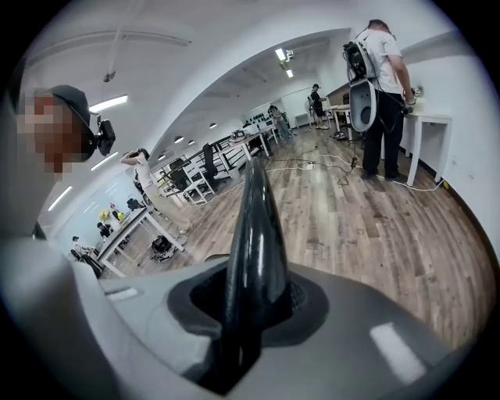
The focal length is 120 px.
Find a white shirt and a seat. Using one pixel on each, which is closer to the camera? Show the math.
White shirt: at (143, 169), depth ≈ 126.5 cm
Seat: at (191, 169), depth ≈ 222.7 cm
Comparison: 126.5 < 222.7
Closer: white shirt
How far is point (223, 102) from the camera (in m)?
5.553
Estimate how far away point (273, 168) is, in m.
2.499
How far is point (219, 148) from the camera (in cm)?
303.2
